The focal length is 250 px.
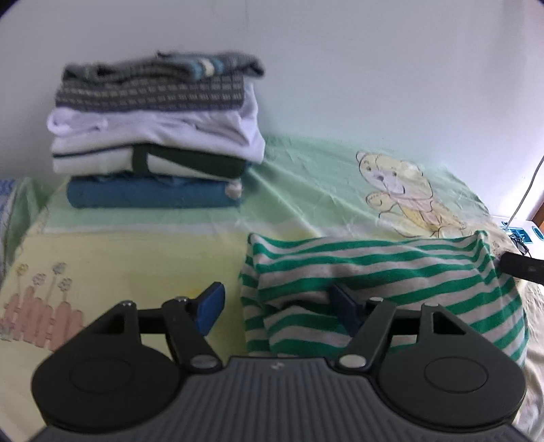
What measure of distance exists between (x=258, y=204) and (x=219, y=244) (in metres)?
0.080

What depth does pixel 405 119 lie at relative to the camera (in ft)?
1.423

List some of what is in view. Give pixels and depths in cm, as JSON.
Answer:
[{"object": "yellow teddy bear", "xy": [403, 184], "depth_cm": 39.7}, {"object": "green-and-white striped knit garment", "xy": [384, 282], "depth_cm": 14.7}]

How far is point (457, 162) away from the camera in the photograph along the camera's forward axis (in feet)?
1.702

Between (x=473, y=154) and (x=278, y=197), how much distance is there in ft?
1.851

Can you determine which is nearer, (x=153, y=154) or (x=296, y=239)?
(x=153, y=154)

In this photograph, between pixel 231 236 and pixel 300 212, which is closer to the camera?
pixel 231 236

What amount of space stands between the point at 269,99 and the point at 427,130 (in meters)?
0.344

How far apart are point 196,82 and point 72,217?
0.213 meters

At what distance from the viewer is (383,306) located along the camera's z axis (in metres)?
0.096

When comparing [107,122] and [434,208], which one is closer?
[107,122]

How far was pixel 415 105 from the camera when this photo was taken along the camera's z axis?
413 millimetres

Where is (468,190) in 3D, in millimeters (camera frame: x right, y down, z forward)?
(406, -85, 437)

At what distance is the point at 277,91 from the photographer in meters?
0.374

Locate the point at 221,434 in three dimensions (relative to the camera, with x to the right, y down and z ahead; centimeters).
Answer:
(-1.2, 4.2, 3.8)

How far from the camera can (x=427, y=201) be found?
1.229 ft

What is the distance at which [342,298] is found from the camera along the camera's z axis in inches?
5.04

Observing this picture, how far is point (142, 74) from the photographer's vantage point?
193 millimetres
